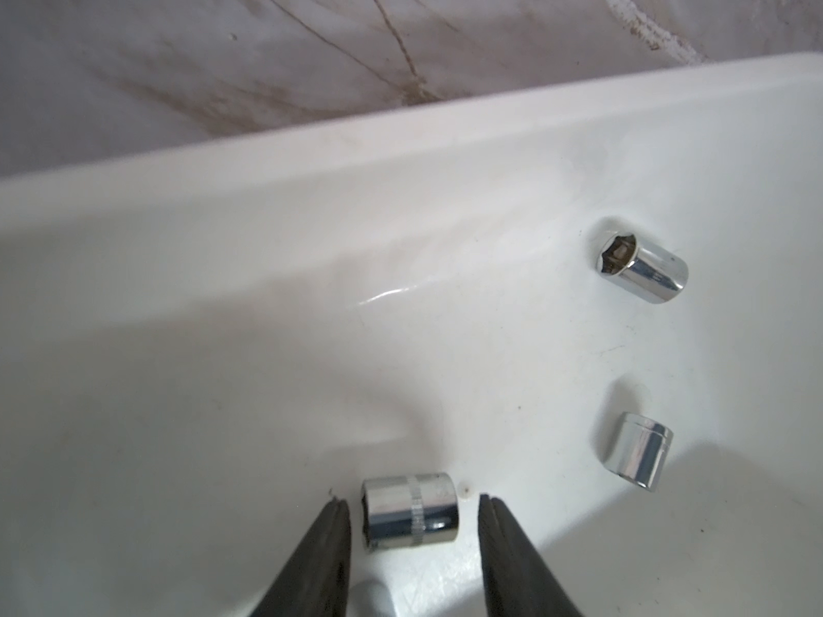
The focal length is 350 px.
What's the lateral misalignment of the cylindrical chrome socket located at (410, 504) relative to the jaws, in meters? left: 0.002
wrist cam: the cylindrical chrome socket located at (410, 504) above or below the jaws' center line, how far
Measure in meters. up: 0.004
From this vantage point, how far off is the cylindrical chrome socket located at (410, 504), in meters? 0.095
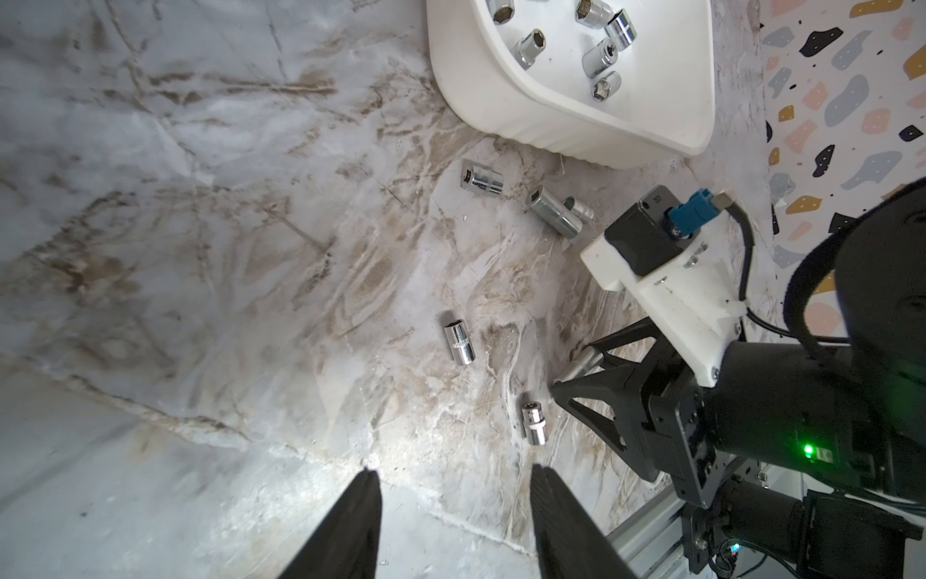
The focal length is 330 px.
What's the lateral misalignment of the short socket located at (599, 57) relative to the jaws, in meters? right: 0.116
wrist cam: the short socket located at (599, 57) above or below the jaws' center line, how far
Measure in meters. up: 0.134
From this vantage point, how far off is the short socket located at (599, 57), in meters? 0.264
